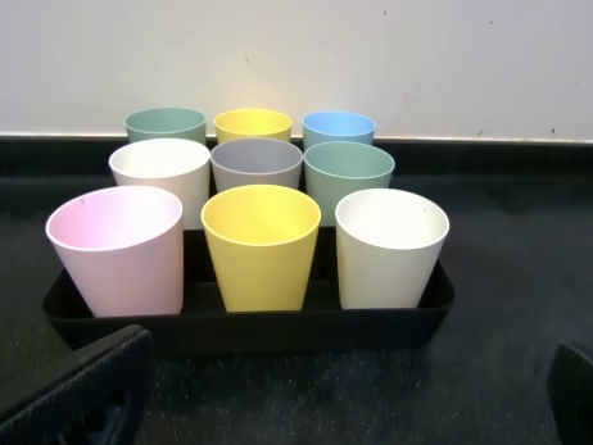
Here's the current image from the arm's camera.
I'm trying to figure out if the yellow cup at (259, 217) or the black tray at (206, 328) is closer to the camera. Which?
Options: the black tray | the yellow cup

the black tray

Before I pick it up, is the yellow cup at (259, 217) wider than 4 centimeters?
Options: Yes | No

Yes

